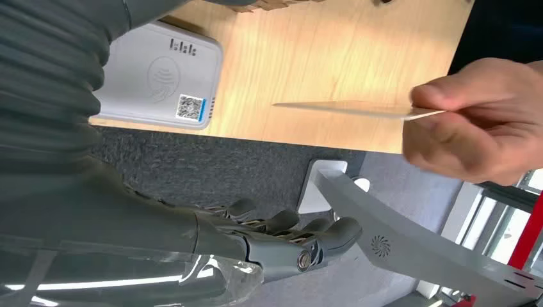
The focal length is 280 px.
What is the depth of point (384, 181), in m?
1.873
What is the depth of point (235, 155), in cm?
116.0
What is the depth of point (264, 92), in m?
0.324
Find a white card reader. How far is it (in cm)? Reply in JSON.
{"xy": [159, 73], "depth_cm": 23.0}
